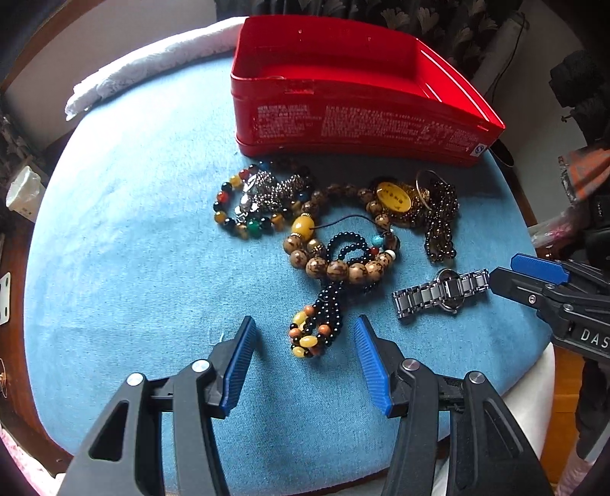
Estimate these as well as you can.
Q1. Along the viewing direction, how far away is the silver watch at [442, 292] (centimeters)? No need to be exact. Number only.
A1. 13

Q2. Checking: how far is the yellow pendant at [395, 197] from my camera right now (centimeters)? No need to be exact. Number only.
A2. 16

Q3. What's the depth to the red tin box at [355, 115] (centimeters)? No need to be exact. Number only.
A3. 13

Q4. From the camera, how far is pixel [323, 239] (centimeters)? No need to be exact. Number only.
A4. 15

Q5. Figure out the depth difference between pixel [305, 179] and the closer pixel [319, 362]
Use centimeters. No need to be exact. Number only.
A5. 3

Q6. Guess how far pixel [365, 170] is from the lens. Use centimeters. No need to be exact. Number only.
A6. 17

